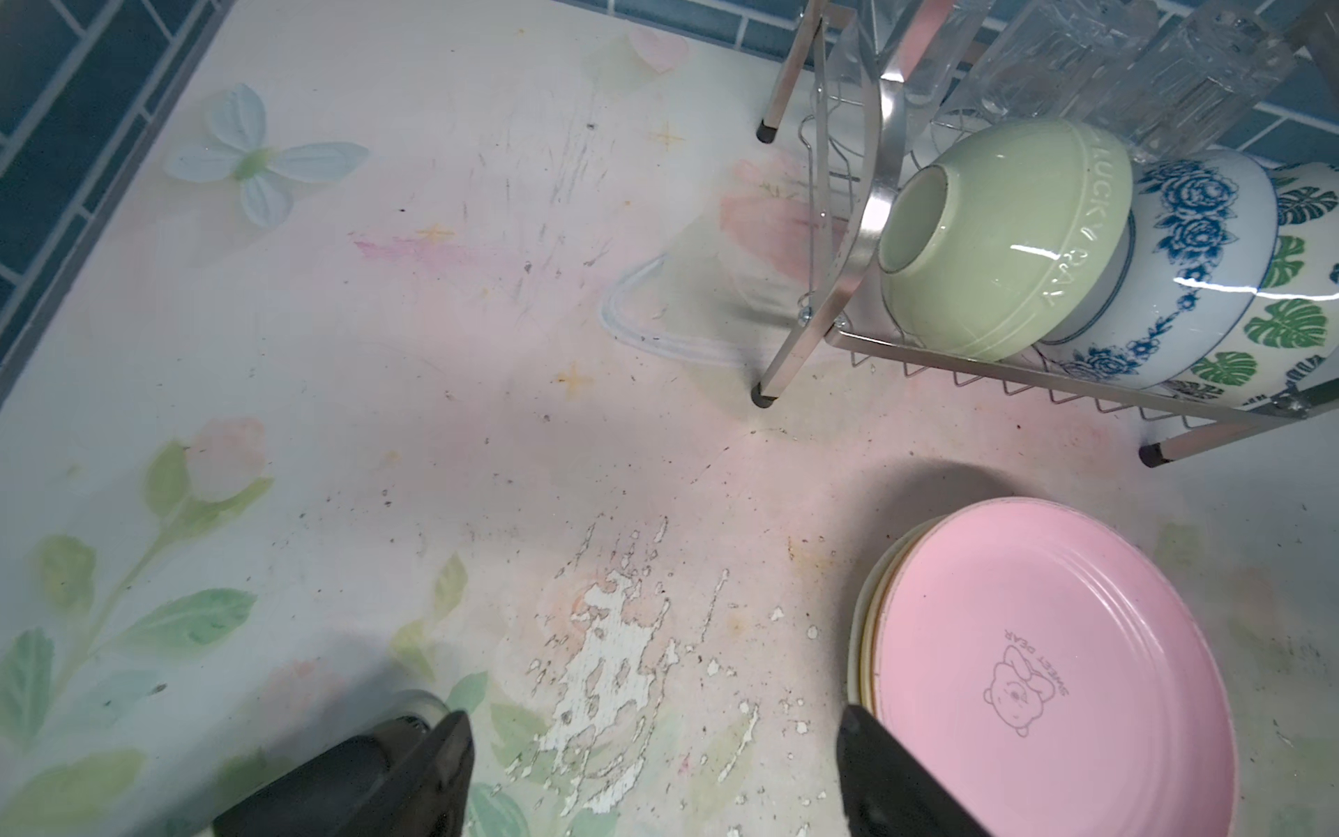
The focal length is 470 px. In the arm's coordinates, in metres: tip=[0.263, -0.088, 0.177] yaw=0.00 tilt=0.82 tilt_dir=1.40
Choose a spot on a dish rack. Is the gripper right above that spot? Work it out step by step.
Dish rack: at (844, 268)
Where the gripper would land: (588, 669)
Gap right in the picture ≈ 0.099 m
Gap up in the picture ≈ 0.161 m
Picture right, in the arm's axes = (cos(yaw), sin(yaw)) = (cos(0.00), sin(0.00)) = (1.000, 0.000)
Picture up, in the arm's axes = (-sin(yaw), cos(yaw)) = (0.000, 1.000)
Move = gap right × picture right + gap up × picture up = 0.099 × (1.000, 0.000) + 0.161 × (0.000, 1.000) = (0.099, 0.161) m
Target = tip + move = (0.263, -0.088) + (0.099, 0.161) = (0.362, 0.073) m
Distance to move = √(0.099² + 0.161²) = 0.189 m
Lined up (within 0.02 m)? 0.189 ≥ 0.02, so no
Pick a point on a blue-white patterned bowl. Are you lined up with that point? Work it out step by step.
Blue-white patterned bowl: at (1174, 291)
Where the gripper would land: (588, 669)
Gap right in the picture ≈ 0.265 m
Gap up in the picture ≈ 0.162 m
Picture right, in the arm's axes = (cos(yaw), sin(yaw)) = (cos(0.00), sin(0.00)) = (1.000, 0.000)
Picture up, in the arm's axes = (-sin(yaw), cos(yaw)) = (0.000, 1.000)
Move = gap right × picture right + gap up × picture up = 0.265 × (1.000, 0.000) + 0.162 × (0.000, 1.000) = (0.265, 0.162) m
Target = tip + move = (0.263, -0.088) + (0.265, 0.162) = (0.528, 0.074) m
Distance to move = √(0.265² + 0.162²) = 0.311 m
Lined up (within 0.02 m)? 0.311 ≥ 0.02, so no
